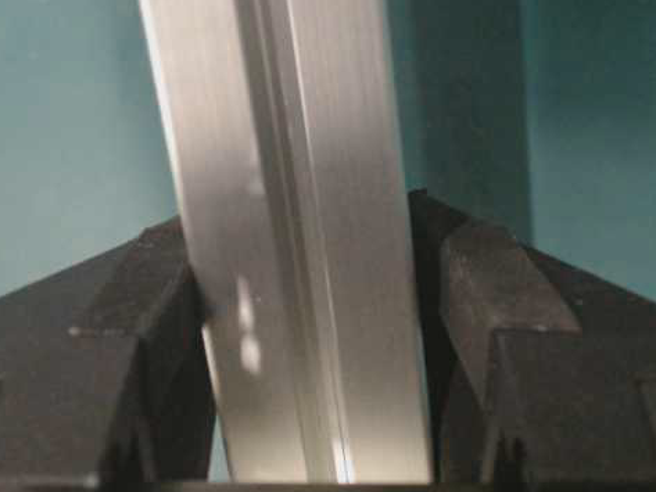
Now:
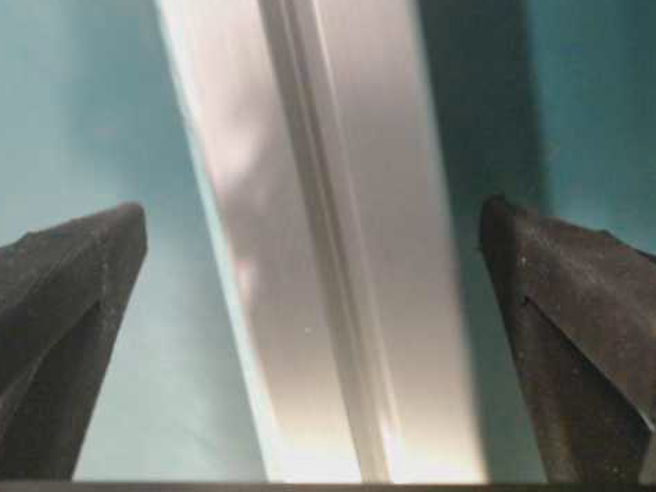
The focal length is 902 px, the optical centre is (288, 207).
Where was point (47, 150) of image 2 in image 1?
[22, 92]
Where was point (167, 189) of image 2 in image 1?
[134, 134]
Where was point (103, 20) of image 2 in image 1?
out of view
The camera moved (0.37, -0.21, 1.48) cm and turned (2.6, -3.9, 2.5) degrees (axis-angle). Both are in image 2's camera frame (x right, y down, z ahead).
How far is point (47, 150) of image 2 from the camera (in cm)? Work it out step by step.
Same point in image 1: (22, 92)
Lens distortion: small
With the camera's turn undone = (22, 92) rotated by (-2.6, 3.9, -2.5) degrees = (85, 145)
Parallax in x = 85 - 47 = 38 px
Pixels from centre = 85 - 288 = -203 px
Depth = (focal length * move right - pixels from centre * move ahead) / parallax = (902 * 0.37 - (-203) * 1.48) / 38 = (333.74 - (-300.44)) / 38 = 634.18 / 38 = 16.7 cm
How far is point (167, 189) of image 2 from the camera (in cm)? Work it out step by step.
Same point in image 1: (134, 134)
Lens distortion: small
With the camera's turn undone = (134, 134) rotated by (-2.6, 3.9, -2.5) degrees = (195, 181)
Parallax in x = 195 - 167 = 28 px
Pixels from centre = 195 - 288 = -93 px
Depth = (focal length * move right - pixels from centre * move ahead) / parallax = (902 * 0.37 - (-93) * 1.48) / 28 = (333.74 - (-137.64)) / 28 = 471.38 / 28 = 16.8 cm
